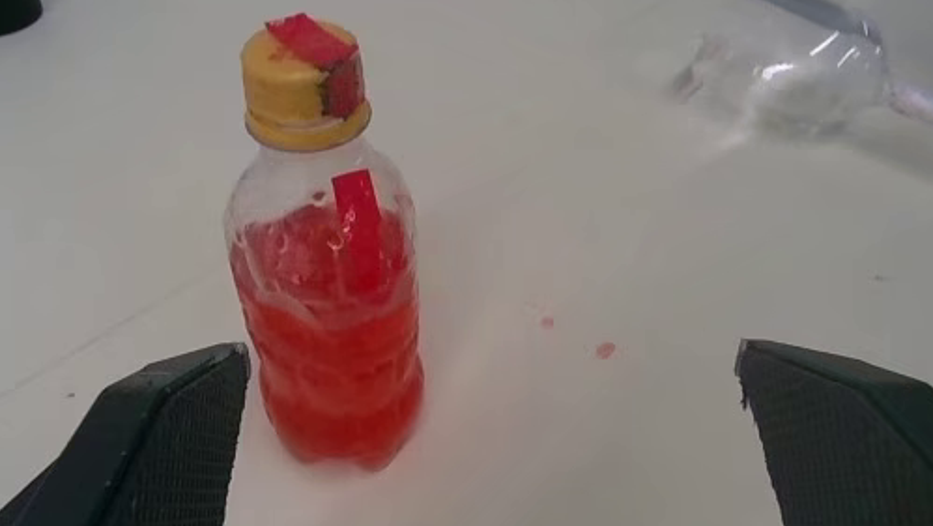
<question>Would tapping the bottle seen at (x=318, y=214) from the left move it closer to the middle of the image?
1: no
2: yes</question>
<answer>2</answer>
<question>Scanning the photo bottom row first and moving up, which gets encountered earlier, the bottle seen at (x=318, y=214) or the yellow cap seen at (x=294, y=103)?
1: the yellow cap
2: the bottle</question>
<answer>2</answer>
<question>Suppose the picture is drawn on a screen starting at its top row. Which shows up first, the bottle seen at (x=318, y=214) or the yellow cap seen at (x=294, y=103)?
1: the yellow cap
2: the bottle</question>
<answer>1</answer>
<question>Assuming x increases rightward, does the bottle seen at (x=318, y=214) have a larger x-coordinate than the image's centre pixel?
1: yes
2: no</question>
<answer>2</answer>
